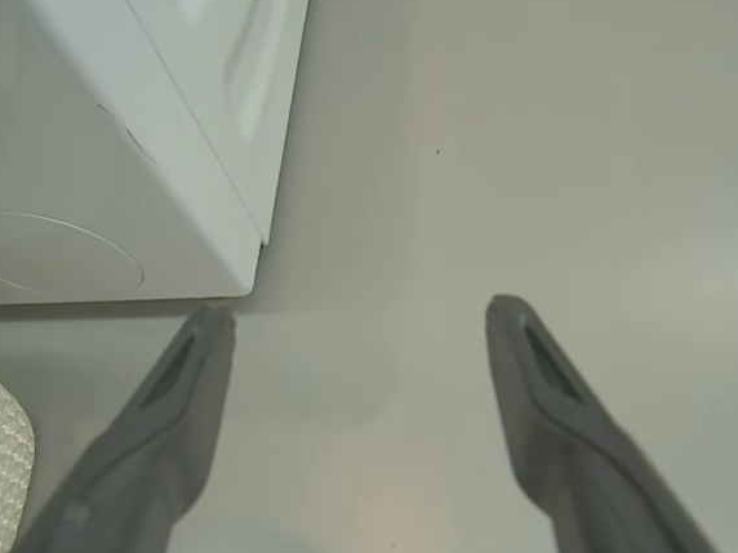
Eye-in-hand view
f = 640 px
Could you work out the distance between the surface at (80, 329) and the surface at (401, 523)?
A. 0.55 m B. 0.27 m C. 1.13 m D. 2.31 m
B.

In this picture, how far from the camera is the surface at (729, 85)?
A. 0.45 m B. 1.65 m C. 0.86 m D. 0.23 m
A.

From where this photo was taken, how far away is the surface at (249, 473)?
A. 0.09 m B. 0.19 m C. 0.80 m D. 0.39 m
D.

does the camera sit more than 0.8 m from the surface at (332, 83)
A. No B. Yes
A.

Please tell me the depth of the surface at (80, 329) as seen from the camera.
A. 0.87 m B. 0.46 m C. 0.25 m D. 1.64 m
B.

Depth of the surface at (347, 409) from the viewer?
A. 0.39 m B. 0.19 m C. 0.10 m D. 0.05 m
A.

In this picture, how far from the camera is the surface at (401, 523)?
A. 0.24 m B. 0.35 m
B.

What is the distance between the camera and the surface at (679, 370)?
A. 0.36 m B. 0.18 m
A.

